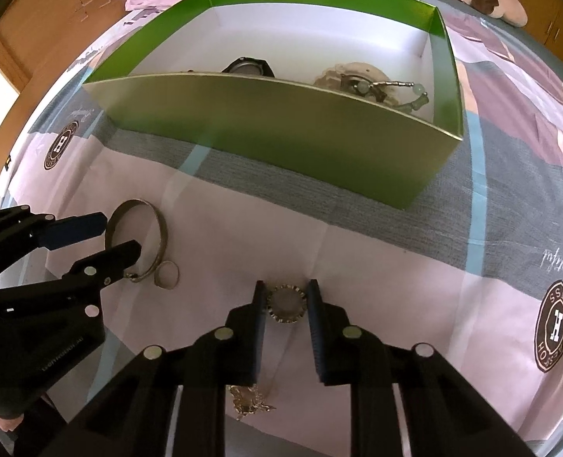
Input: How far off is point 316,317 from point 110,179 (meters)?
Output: 0.200
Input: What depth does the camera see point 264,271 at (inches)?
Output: 5.1
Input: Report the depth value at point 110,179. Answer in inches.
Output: 6.6
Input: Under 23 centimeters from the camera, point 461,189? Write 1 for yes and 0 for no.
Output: 1
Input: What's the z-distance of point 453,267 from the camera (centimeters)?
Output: 11.7
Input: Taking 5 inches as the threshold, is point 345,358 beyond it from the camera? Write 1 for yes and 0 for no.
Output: 0
